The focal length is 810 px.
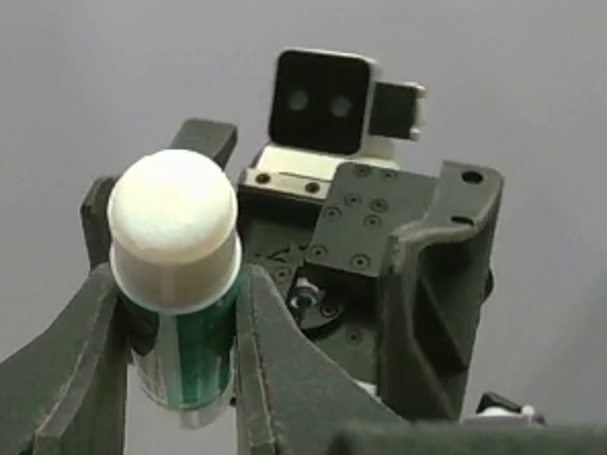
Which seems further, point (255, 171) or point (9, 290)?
point (9, 290)

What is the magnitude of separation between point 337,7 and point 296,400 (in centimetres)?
71.5

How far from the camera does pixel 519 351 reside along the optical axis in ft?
2.778

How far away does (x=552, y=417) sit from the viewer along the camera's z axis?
2.830 ft

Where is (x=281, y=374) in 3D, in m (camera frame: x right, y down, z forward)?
(-0.003, 0.017, 0.095)

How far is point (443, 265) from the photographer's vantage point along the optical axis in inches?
10.02

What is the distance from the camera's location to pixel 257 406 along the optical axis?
0.085 metres

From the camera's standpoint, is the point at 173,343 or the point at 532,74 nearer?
the point at 173,343

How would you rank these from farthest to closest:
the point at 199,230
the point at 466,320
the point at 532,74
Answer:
the point at 532,74
the point at 466,320
the point at 199,230

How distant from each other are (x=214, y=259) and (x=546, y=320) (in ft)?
2.542

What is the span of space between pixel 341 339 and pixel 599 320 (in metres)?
0.635

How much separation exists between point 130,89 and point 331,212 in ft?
1.678

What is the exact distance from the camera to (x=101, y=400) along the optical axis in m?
0.084

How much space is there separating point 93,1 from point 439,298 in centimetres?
59.8

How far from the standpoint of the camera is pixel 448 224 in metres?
0.261

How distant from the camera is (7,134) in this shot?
2.492ft

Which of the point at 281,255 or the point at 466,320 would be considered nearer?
the point at 466,320

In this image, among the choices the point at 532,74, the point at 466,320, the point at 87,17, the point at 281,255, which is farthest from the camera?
the point at 532,74

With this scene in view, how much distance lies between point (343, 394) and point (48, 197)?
731 mm

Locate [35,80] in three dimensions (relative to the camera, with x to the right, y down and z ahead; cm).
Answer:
(-26.0, -14.2, 75.3)

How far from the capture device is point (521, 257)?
829mm

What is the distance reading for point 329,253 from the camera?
0.287 m

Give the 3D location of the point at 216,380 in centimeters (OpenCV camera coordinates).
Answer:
(-1.0, 1.7, 9.2)
